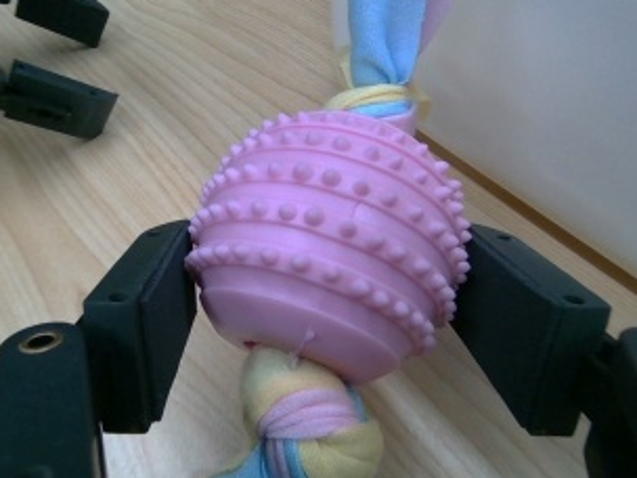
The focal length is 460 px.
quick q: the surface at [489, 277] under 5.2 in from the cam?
yep
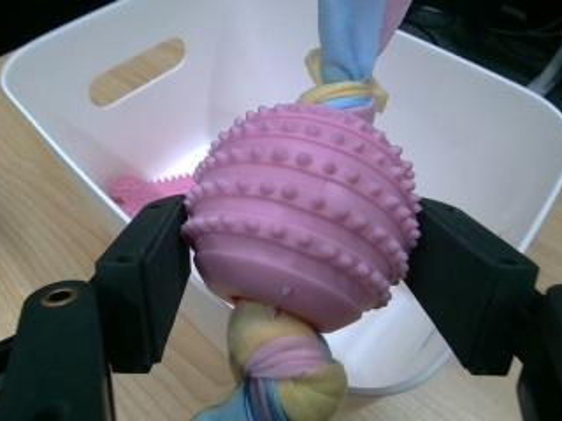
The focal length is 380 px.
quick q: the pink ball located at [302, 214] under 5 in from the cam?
yep
